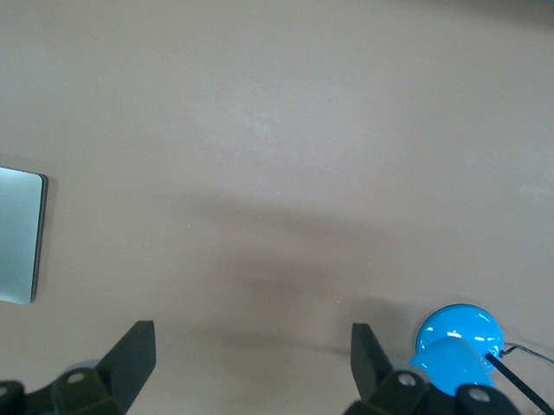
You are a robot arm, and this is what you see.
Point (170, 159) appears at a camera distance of 504 mm.
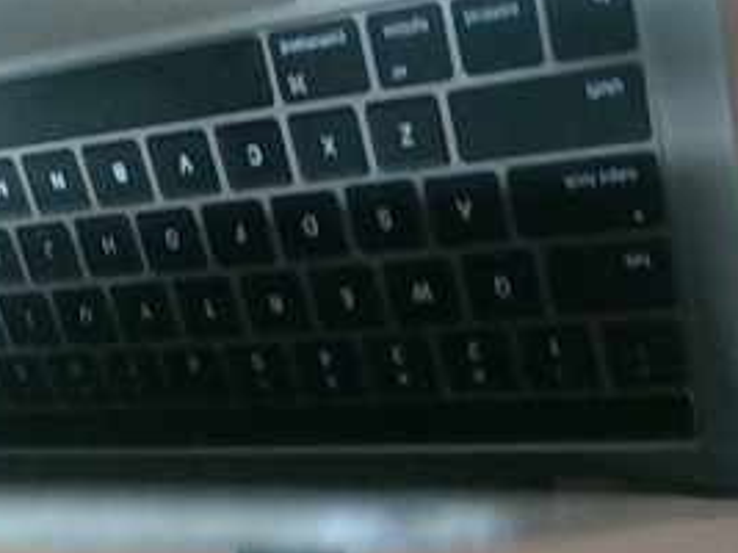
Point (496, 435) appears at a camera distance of 253 mm.
